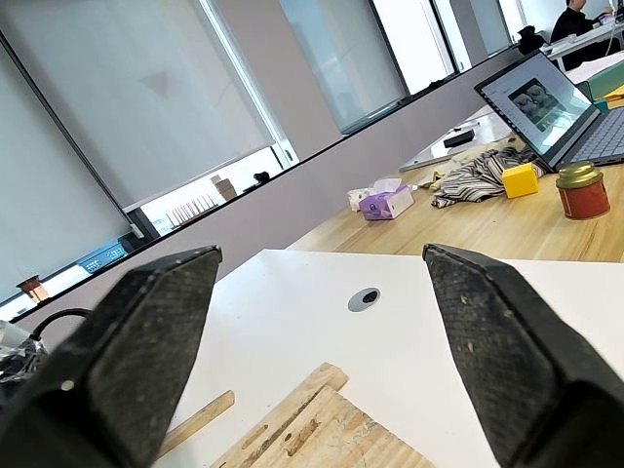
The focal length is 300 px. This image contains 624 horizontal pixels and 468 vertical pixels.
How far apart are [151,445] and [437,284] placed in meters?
0.09

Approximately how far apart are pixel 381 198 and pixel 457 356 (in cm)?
73.6

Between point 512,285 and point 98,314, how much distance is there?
0.09m

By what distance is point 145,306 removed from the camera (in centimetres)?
6.3

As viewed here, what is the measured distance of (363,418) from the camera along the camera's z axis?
11.34 inches

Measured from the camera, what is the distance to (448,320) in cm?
8.5

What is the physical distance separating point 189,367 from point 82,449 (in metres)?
0.03

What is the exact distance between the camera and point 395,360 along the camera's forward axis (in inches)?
13.47

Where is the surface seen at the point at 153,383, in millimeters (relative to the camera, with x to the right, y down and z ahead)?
(-36, 30, 65)

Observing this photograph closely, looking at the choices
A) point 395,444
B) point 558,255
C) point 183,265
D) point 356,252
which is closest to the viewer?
point 183,265

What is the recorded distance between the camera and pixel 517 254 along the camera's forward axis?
1.345 feet

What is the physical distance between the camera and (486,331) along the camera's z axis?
0.218 ft

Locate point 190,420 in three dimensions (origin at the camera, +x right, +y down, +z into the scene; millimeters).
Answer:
(-176, 245, 413)

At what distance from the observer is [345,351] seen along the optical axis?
15.61 inches

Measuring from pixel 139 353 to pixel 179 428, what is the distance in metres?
0.44

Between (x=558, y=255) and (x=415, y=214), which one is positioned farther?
(x=415, y=214)

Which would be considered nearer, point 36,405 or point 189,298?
point 36,405

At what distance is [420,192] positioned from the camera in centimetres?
86.8

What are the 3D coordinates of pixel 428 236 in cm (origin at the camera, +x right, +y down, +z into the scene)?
(22.0, -1.7, 58.4)

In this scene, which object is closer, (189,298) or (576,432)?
(576,432)

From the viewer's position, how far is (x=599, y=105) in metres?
0.73

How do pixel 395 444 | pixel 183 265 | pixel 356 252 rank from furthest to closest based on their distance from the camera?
pixel 356 252
pixel 395 444
pixel 183 265
